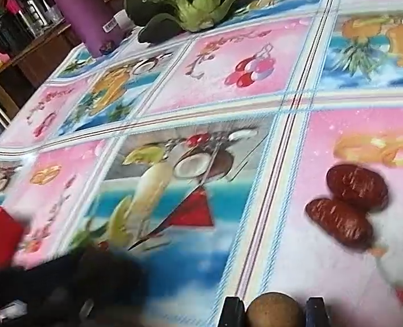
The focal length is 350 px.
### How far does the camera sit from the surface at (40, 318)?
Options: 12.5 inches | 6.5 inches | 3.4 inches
3.4 inches

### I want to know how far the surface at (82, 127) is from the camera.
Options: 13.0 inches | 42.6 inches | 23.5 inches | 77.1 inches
13.0 inches

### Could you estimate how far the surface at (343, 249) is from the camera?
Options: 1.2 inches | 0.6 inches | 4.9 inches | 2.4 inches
4.9 inches

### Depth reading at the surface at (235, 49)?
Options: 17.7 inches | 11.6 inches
11.6 inches

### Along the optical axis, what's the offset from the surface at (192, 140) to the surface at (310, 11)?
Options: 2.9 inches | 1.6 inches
2.9 inches

